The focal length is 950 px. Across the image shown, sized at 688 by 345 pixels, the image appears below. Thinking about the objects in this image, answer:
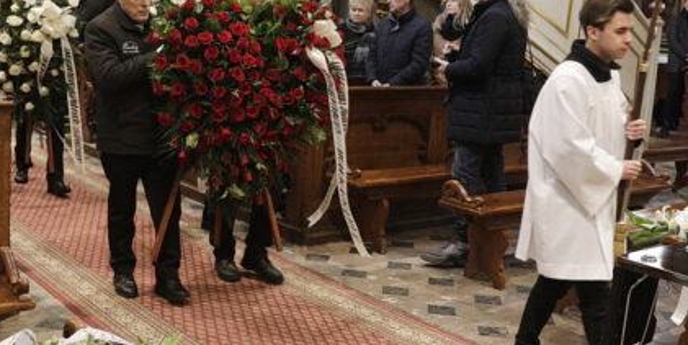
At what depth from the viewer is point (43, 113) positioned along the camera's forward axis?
6.63 m

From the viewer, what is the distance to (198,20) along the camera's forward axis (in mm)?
4436

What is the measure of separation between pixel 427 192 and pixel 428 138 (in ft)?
1.49

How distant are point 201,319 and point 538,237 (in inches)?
66.8

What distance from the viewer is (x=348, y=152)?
238 inches

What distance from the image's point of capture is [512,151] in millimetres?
7257

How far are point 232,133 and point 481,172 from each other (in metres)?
1.70

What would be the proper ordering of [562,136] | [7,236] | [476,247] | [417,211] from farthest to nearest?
[417,211]
[476,247]
[7,236]
[562,136]

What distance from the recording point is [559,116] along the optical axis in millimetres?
3453

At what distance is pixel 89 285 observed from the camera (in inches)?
191

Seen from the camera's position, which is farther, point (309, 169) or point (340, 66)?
point (309, 169)

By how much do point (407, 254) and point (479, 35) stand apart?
4.94 feet

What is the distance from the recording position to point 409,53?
6.23 metres

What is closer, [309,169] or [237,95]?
[237,95]

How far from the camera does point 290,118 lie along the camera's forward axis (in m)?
4.58

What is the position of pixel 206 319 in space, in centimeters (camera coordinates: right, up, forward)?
(-65, -69, 446)

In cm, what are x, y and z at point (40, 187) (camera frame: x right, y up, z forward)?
(-232, -11, 715)

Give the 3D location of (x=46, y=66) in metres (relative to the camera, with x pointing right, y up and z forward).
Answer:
(-2.01, 0.72, 6.29)

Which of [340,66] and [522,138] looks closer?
[340,66]

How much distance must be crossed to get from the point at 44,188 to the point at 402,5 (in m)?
3.11

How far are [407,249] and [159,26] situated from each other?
7.74 feet

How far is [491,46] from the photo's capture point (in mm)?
5052

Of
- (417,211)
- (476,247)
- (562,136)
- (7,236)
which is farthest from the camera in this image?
(417,211)
